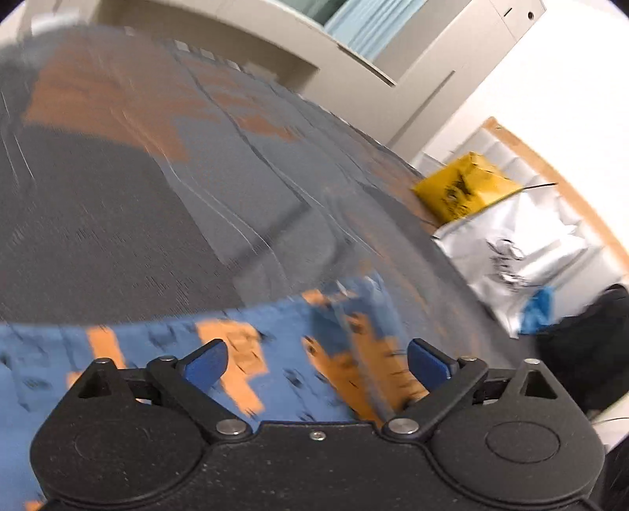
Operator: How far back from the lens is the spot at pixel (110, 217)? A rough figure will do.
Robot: Roughly 0.20 metres from the viewpoint.
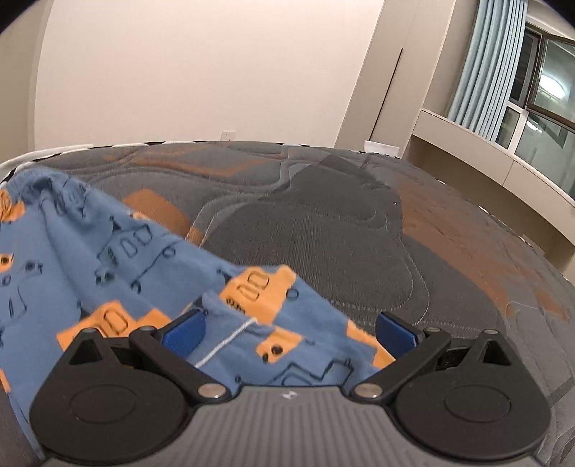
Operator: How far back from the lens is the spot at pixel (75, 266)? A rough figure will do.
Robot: Roughly 0.13 metres from the viewpoint.
